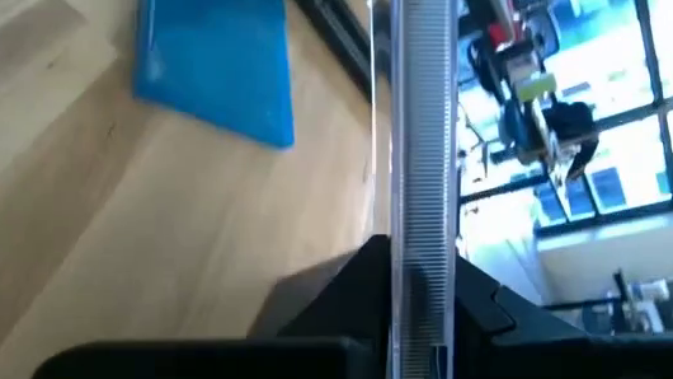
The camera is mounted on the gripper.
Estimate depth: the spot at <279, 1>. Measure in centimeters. Roughly 41.9 cm
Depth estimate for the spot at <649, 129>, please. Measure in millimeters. Roughly 3014 mm
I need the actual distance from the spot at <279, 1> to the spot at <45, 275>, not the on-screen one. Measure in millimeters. Roughly 328 mm
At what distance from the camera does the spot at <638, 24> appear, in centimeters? Roughly 257.5 cm
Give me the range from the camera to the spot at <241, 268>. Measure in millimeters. Roughly 291 mm
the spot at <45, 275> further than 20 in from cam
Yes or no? No
